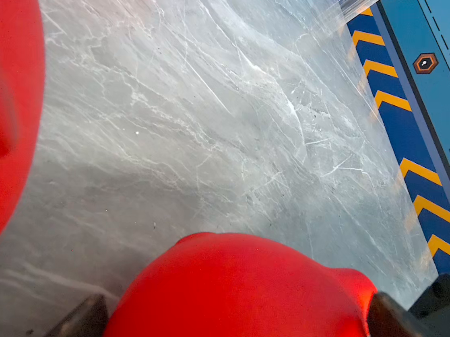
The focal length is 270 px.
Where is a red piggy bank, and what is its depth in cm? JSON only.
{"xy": [236, 322], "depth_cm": 7.1}
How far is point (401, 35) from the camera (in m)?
0.639
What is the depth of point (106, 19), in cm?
17.4
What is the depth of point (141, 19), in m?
0.195
